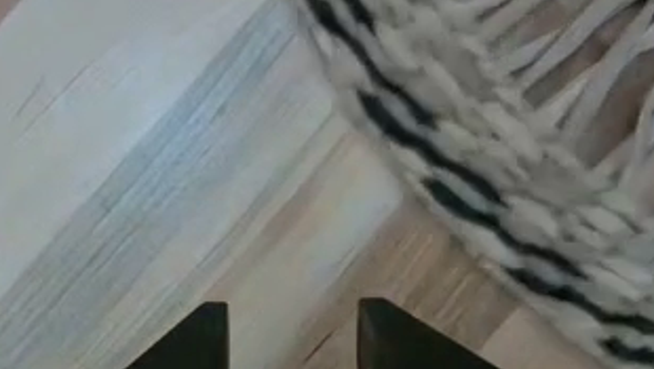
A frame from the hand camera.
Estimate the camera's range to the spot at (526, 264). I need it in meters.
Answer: about 0.16 meters
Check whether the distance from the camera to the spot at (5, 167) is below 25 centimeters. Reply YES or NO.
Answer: YES
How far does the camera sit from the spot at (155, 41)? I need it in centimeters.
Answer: about 16 centimeters
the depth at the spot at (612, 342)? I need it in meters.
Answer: about 0.16 meters
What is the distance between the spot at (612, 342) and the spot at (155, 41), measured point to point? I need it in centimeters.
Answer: about 12 centimeters
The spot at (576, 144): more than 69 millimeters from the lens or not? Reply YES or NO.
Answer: YES
